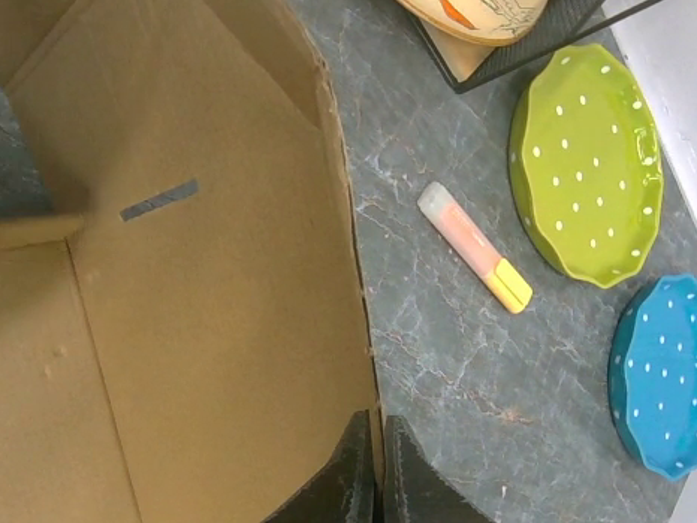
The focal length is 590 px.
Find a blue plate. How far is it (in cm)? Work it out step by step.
Pixel: (669, 347)
Edges: (668, 277), (668, 477)
Size in the image = 477 - 277 = 200 px
Physical size ~ 19.0 cm
Depth = focal length * physical size / size in the image = 590 * 19.0 / 200 = 56.0 cm
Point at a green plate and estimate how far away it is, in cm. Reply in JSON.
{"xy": [587, 178], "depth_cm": 48.3}
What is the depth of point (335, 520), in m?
0.081
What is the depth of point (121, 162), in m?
0.207
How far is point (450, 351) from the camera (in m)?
0.407
